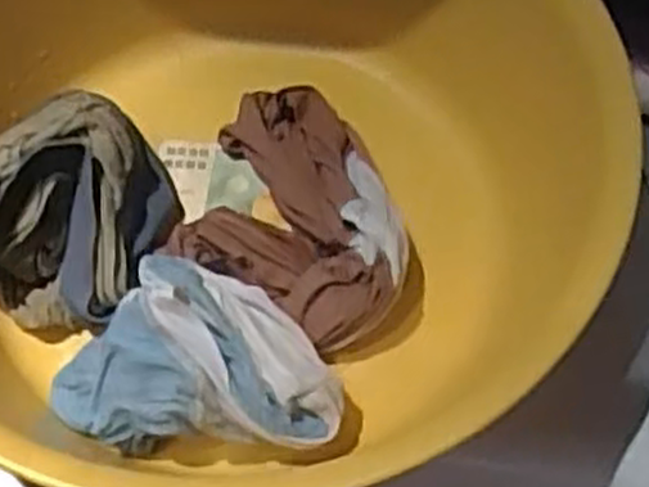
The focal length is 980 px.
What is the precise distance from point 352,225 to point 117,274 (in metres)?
0.112

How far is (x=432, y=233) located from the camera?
49.6 cm

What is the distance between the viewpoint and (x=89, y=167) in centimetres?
45.3

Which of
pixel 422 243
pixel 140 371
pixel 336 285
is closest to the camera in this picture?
pixel 140 371

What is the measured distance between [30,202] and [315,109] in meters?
0.151

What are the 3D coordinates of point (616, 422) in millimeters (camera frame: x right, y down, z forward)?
(138, 85, 469)

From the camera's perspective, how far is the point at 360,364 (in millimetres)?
466

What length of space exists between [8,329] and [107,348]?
0.322 ft

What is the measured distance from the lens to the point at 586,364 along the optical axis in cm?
47.6

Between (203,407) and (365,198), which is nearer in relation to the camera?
(203,407)

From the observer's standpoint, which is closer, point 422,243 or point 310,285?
point 310,285

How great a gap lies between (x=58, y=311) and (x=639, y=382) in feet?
0.912

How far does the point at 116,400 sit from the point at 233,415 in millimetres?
49

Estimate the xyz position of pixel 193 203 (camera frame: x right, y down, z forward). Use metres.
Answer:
(-0.068, -0.021, 0.506)

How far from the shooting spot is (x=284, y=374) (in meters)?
0.415

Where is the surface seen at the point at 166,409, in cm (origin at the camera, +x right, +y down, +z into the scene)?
(-6.6, 6.9, 40.5)

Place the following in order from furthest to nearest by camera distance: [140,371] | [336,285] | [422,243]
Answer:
[422,243]
[336,285]
[140,371]

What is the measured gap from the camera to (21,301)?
18.77 inches

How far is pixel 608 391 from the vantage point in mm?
472

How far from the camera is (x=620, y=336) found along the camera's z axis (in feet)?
1.587

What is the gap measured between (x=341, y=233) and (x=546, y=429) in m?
0.137

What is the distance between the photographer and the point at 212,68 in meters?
0.561

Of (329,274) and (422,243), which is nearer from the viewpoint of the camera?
(329,274)
